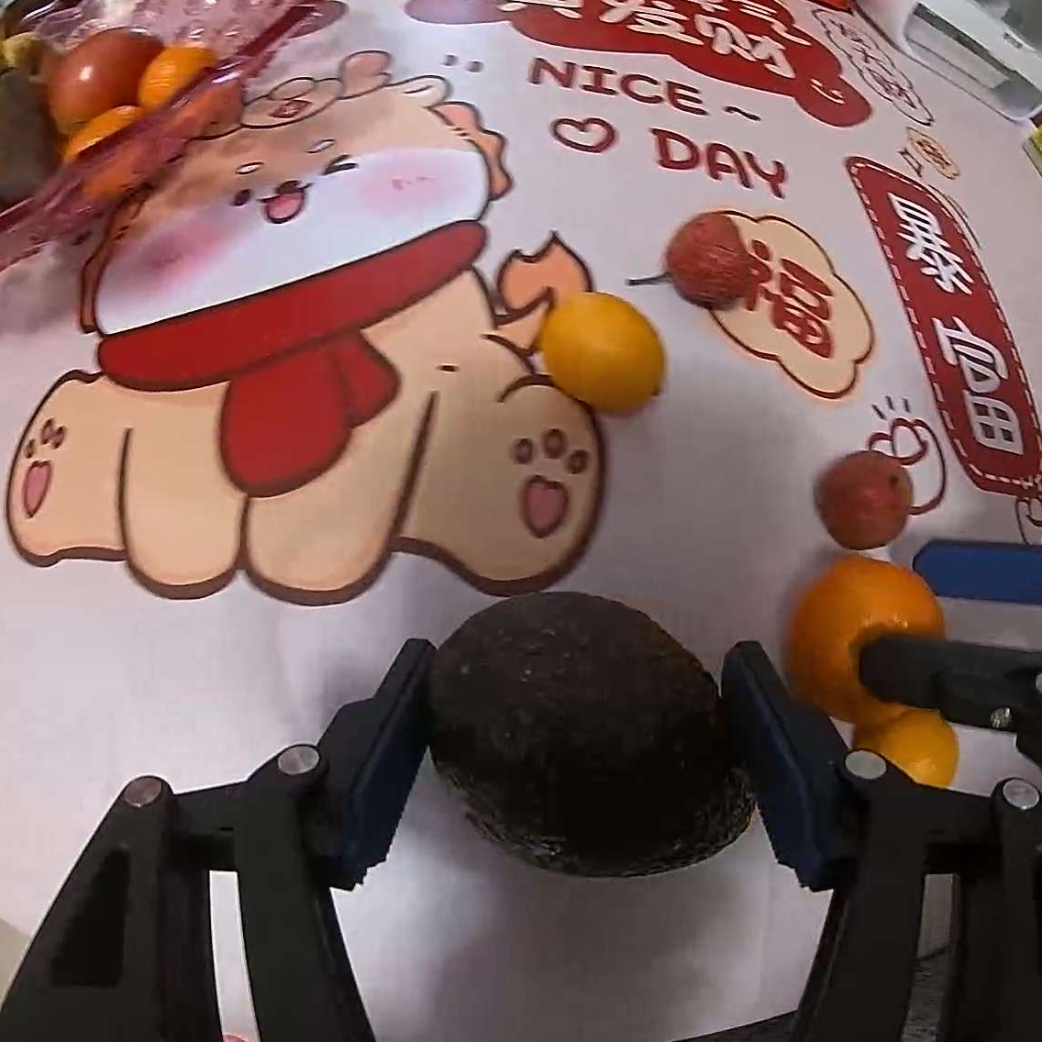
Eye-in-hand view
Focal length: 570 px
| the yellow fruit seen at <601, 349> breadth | 36 mm |
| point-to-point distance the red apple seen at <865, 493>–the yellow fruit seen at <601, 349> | 88 mm |
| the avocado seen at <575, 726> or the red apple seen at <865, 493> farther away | the red apple |
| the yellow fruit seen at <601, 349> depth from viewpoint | 145 mm |
